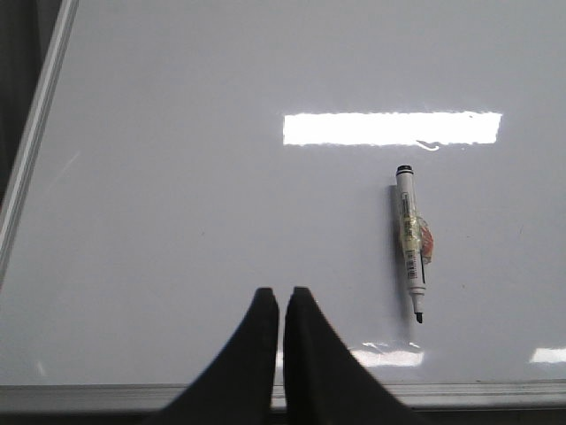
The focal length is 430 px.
How far off is the marker from whoever took this picture, in cm? Leave out the unit. Answer: 37.1
Give the lateral move that would center the gripper on the marker. Answer in cm. Leave out the unit. Count left as positive. Answer: -11.1
